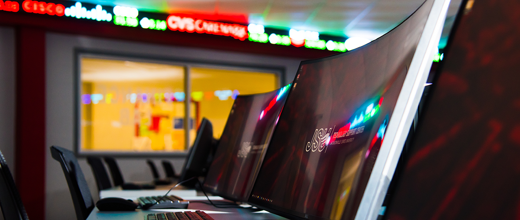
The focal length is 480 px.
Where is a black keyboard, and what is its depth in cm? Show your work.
Pixel: (162, 202)
Opposite edges: (137, 200), (189, 203)
Span in the image = √((189 - 137)² + (203 - 200)²) = 52 px
True span ≈ 15.0 cm
Distance = focal length × true span / span in the image = 480 × 15.0 / 52 = 138.5 cm
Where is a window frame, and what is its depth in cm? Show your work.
Pixel: (158, 60)
Opposite edges: (74, 109), (285, 67)
Span in the image = √((285 - 74)² + (109 - 67)²) = 215 px
True span ≈ 205.4 cm
Distance = focal length × true span / span in the image = 480 × 205.4 / 215 = 458.6 cm
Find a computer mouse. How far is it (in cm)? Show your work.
Pixel: (116, 204)
Opposite edges: (95, 203), (138, 205)
Span in the image = √((138 - 95)² + (205 - 203)²) = 43 px
True span ≈ 11.7 cm
Distance = focal length × true span / span in the image = 480 × 11.7 / 43 = 130.6 cm
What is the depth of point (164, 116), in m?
4.819
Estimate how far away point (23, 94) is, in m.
3.880
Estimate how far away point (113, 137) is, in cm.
448.5
